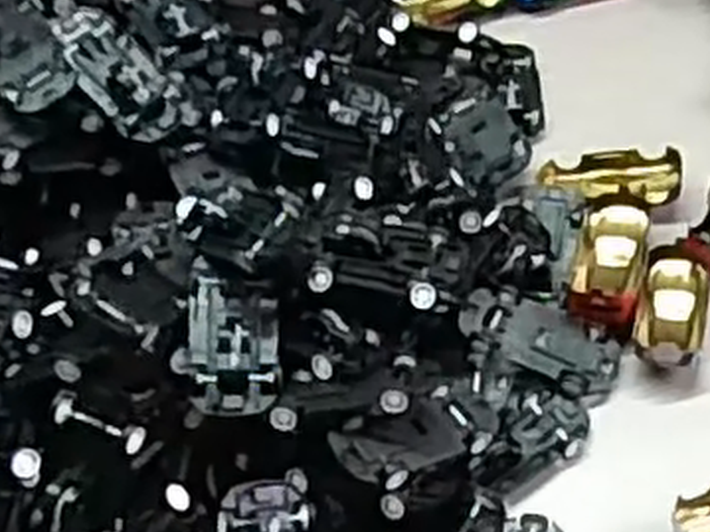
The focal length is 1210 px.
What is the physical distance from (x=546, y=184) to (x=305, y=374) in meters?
0.15

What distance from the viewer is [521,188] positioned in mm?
533

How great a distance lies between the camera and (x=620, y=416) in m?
0.46

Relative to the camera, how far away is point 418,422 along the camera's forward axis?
44.1 centimetres

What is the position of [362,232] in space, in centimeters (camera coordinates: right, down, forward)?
(0.4, -1.3, 47.9)

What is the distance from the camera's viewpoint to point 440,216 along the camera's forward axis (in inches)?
20.01

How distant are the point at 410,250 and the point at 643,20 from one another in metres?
0.20

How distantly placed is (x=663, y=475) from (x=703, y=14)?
0.26 meters

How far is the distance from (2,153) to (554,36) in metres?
0.26

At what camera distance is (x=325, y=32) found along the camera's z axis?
0.61 metres

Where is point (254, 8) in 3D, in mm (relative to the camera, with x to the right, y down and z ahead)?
(-48, -129, 634)

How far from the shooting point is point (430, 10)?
0.62 metres

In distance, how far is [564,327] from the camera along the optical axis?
481mm

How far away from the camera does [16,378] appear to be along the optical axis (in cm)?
44.7

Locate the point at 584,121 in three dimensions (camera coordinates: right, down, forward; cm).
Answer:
(10.8, -6.8, 56.4)

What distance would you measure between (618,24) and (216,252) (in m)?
0.25

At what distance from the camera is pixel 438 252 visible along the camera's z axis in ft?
1.58
